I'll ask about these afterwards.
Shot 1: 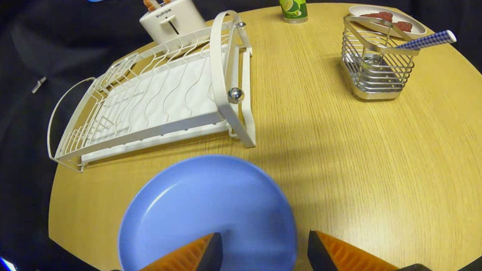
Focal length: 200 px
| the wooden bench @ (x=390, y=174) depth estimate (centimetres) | 17.1 |
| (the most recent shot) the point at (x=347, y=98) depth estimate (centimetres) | 24.5 |
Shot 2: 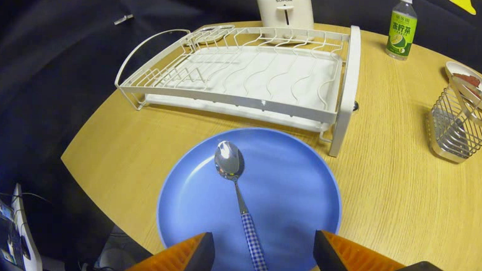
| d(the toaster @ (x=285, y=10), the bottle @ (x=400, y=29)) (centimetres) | 26.8 |
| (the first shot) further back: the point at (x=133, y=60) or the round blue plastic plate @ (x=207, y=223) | point at (x=133, y=60) |
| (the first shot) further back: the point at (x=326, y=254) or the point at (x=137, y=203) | point at (x=137, y=203) |
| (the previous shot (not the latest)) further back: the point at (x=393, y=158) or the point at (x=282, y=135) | point at (x=282, y=135) |
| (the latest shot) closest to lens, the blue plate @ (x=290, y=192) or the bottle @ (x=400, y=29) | blue plate |
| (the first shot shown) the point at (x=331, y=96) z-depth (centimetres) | 25.5 |
